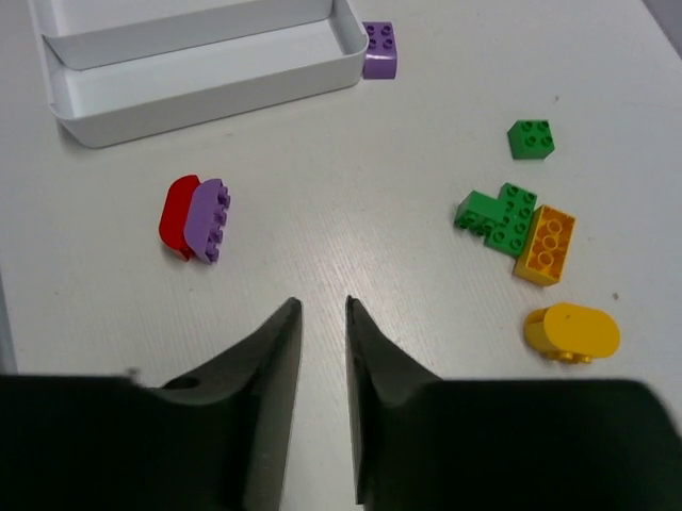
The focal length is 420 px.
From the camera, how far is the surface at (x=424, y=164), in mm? 388 millimeters
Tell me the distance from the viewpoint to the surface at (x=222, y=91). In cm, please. 34.9 centimeters
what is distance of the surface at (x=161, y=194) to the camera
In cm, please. 35.5 centimeters
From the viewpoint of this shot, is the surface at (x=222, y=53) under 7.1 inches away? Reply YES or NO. NO
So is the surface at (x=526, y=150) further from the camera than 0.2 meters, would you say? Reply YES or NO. YES
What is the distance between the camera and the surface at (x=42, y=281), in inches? 12.8 inches
